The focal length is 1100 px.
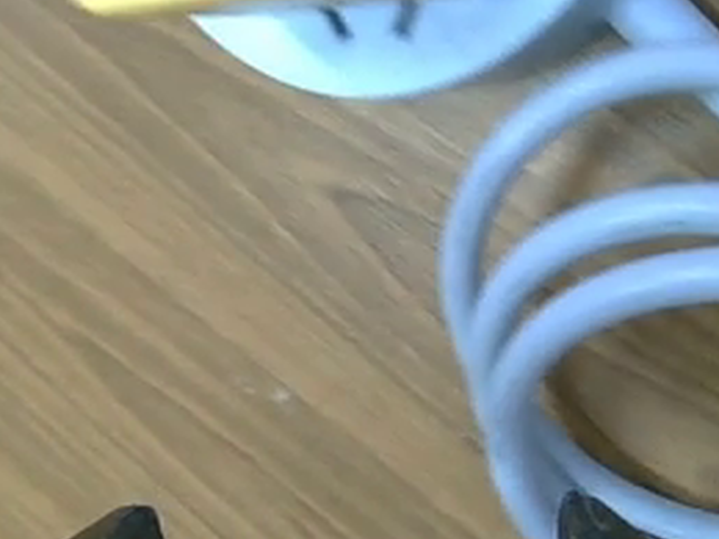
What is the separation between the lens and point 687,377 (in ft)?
0.617

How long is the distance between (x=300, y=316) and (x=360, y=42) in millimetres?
73

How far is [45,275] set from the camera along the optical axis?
0.268 meters

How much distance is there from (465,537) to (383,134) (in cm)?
8.3

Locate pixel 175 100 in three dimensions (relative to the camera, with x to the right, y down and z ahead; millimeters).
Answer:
(-38, -35, 234)

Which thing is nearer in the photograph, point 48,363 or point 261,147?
point 261,147

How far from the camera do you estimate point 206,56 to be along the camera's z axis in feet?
0.747

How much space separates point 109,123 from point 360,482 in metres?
0.096

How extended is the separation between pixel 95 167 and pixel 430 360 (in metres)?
0.091

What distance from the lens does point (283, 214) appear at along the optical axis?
0.226 m

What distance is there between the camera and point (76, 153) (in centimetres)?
25.3

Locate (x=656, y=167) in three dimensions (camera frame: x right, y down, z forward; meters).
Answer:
(0.050, -0.017, 0.183)

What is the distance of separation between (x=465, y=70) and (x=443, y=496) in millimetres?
94

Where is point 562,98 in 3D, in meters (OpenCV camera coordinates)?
(0.029, -0.024, 0.157)

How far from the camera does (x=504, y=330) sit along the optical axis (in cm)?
16.9

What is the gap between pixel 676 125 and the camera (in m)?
0.180

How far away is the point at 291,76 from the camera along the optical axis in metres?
0.183

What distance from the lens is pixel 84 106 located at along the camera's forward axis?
0.816 feet
